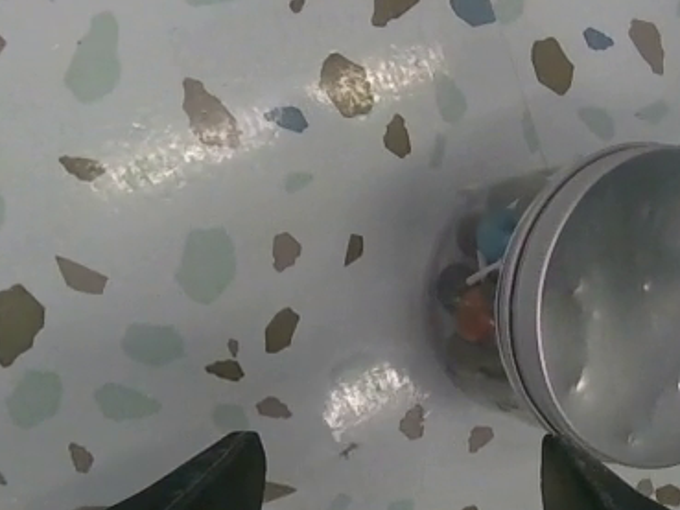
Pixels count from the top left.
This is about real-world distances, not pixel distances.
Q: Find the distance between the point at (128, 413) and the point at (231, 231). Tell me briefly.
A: approx 5.7 centimetres
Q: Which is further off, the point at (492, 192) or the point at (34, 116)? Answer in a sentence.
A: My answer is the point at (492, 192).
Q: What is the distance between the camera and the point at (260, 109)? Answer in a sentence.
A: I'd say 21.1 centimetres.
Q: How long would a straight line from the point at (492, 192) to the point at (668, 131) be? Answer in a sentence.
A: The distance is about 7.4 centimetres.
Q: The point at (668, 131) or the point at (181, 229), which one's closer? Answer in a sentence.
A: The point at (181, 229) is nearer the lens.
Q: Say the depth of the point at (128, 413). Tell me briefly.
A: 20.1 centimetres.
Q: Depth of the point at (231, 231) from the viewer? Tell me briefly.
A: 20.9 centimetres from the camera.
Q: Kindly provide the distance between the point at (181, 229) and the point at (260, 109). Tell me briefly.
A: Just about 4.0 centimetres.
